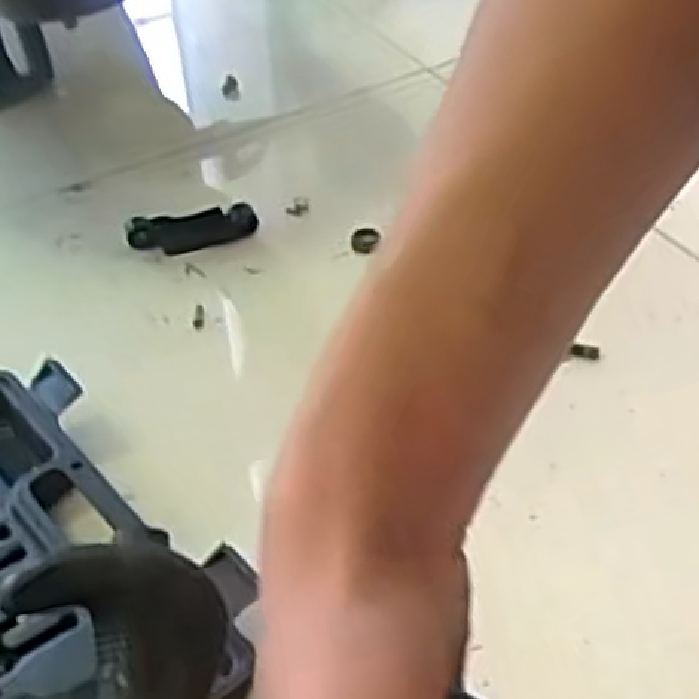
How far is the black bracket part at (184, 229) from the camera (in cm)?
69.2
